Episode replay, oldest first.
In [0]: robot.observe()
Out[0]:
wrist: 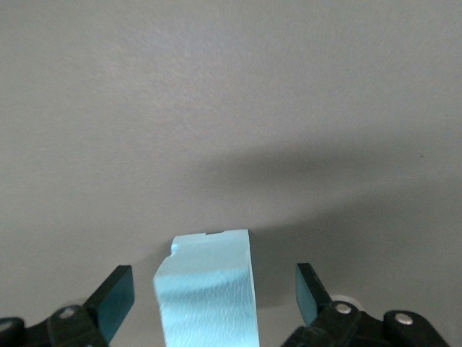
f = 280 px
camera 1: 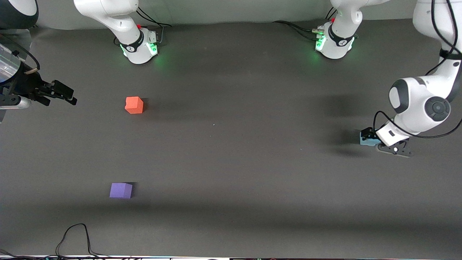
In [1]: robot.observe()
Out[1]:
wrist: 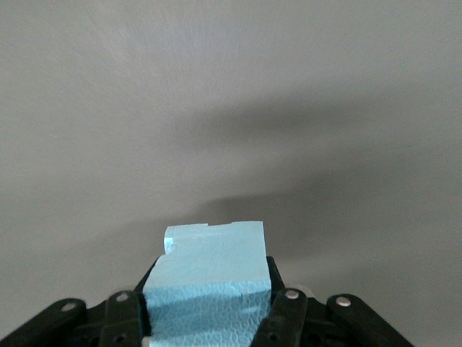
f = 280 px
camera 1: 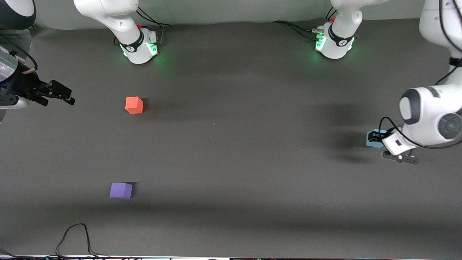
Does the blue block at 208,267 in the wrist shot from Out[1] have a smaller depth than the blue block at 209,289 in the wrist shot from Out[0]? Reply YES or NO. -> YES
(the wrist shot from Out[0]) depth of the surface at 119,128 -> Approximately 20.8 cm
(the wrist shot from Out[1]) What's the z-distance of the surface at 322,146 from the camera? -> Approximately 22.4 cm
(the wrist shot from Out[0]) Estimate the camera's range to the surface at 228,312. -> Approximately 15.9 cm
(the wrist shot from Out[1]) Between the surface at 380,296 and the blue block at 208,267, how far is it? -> Approximately 22.4 cm
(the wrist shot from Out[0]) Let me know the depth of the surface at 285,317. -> Approximately 23.3 cm
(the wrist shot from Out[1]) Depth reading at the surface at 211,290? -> Approximately 12.1 cm
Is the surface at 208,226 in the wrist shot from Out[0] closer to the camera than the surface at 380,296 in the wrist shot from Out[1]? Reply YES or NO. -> YES
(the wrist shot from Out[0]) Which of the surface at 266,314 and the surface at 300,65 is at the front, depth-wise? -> The surface at 300,65
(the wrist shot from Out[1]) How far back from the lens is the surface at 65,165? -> Approximately 22.3 cm
